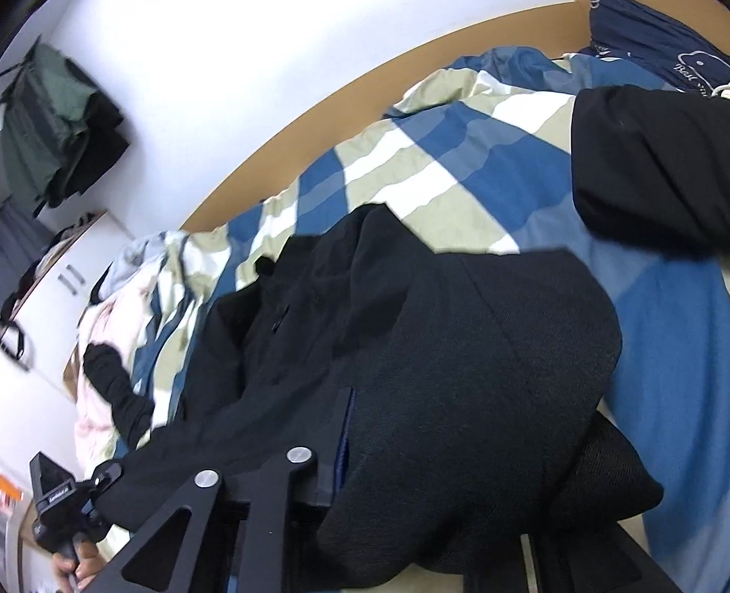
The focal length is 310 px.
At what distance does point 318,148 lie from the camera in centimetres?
99.3

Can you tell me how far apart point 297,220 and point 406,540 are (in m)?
0.788

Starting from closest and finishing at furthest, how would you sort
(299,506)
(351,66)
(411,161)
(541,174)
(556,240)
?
(299,506)
(556,240)
(541,174)
(411,161)
(351,66)

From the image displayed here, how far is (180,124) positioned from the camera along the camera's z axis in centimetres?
95.2

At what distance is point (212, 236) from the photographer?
3.432ft

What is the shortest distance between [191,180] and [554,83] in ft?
4.322

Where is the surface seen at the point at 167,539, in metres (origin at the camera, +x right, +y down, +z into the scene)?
(-0.045, 0.052, 0.042)

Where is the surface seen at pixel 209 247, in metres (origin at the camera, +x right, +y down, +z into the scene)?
(-0.550, -0.181, 0.992)

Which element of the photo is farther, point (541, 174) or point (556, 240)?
point (541, 174)

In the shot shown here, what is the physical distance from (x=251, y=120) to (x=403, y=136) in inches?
24.24

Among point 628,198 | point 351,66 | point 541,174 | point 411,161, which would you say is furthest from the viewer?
point 351,66

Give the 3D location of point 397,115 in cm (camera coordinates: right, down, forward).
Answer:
(9.0, -54.4, 81.1)

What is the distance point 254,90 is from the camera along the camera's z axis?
34.53 inches

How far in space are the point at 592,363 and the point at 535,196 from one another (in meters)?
0.294

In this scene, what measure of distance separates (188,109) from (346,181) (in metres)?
0.814

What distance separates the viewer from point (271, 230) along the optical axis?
824 mm

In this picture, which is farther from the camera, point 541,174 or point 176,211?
point 176,211

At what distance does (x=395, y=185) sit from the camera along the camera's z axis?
22.25 inches

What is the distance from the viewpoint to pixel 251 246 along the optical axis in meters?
0.870

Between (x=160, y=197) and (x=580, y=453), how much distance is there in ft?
5.270

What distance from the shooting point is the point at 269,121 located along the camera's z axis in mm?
959

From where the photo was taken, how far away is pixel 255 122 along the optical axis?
0.961 m

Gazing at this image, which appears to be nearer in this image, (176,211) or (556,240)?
(556,240)
